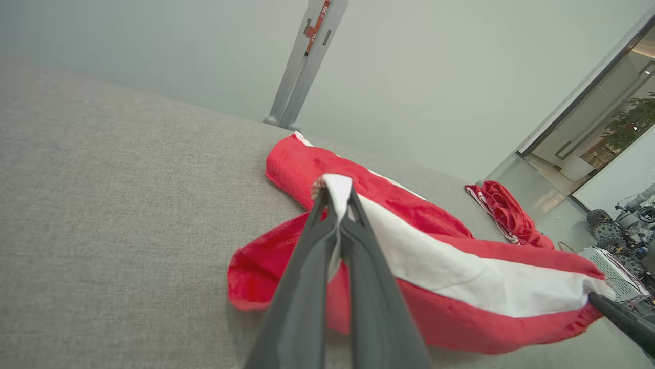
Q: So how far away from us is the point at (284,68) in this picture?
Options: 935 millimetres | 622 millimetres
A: 622 millimetres
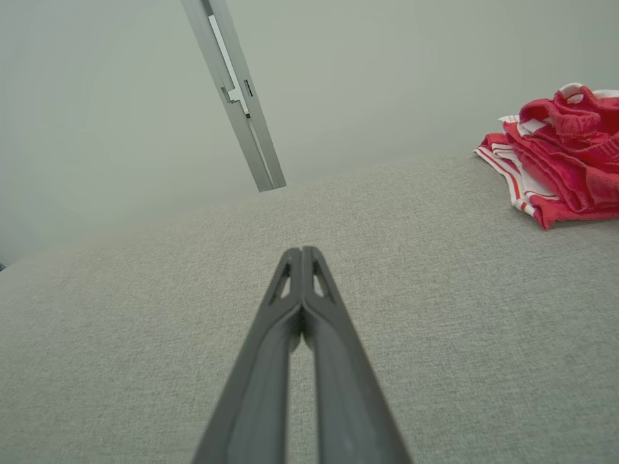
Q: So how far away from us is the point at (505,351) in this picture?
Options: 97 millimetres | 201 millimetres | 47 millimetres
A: 201 millimetres
